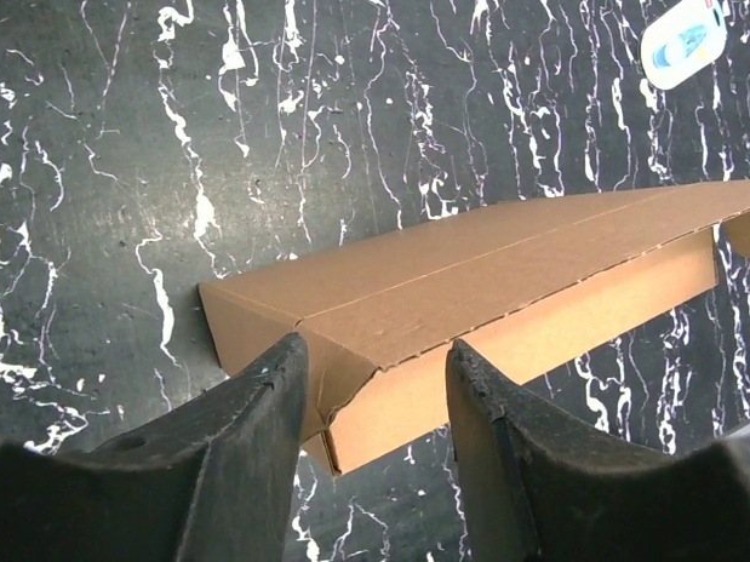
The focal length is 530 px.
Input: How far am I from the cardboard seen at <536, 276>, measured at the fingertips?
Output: 9.3 cm
